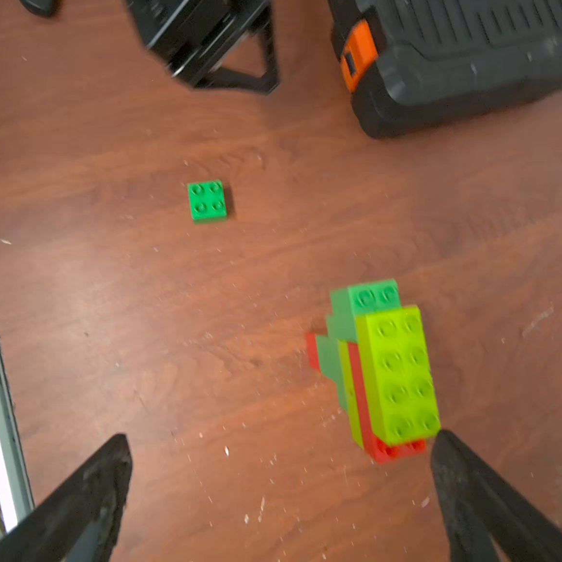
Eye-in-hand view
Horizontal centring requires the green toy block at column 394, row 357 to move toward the left.
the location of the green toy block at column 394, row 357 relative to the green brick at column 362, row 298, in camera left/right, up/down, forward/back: 1.2 cm to the right, 2.8 cm down and 2.0 cm back
